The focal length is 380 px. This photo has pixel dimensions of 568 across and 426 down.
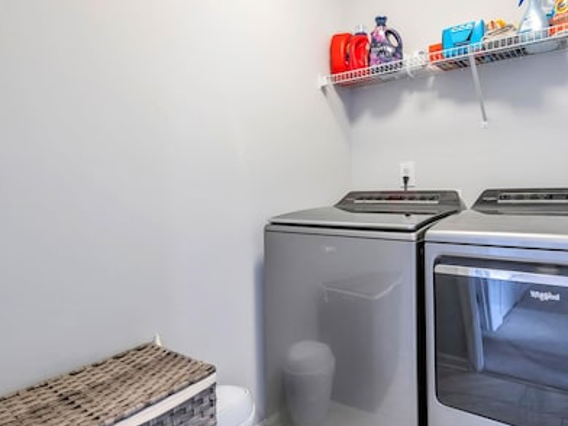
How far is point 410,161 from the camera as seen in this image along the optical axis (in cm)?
204

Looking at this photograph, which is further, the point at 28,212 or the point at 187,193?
the point at 187,193

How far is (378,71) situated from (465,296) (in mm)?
1250

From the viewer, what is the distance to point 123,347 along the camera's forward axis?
1306 mm

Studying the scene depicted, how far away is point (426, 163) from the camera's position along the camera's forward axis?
1.98 metres

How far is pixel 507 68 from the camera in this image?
1693 mm

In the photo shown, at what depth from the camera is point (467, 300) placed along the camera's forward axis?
1.12m

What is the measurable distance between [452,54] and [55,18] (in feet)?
4.73

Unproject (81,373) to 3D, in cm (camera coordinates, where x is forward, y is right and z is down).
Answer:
(117, -57, 46)

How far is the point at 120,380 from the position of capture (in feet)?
3.66

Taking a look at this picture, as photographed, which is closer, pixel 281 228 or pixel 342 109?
pixel 281 228

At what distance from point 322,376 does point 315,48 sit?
1.63 metres

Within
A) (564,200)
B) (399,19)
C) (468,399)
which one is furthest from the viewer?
(399,19)

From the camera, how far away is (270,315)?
1641 millimetres

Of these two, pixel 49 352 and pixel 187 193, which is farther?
pixel 187 193

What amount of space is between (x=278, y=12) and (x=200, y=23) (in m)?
0.49

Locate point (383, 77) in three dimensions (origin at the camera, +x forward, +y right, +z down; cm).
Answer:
(195, 53, -70)

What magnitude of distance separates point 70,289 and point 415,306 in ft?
3.42

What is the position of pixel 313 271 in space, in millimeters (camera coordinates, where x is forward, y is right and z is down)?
(1484, 127, 232)

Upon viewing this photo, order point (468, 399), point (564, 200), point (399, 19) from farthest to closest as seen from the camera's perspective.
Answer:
point (399, 19) → point (564, 200) → point (468, 399)

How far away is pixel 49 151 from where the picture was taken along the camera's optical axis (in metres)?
1.18

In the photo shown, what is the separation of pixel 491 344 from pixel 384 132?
138cm

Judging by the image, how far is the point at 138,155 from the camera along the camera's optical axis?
136 centimetres
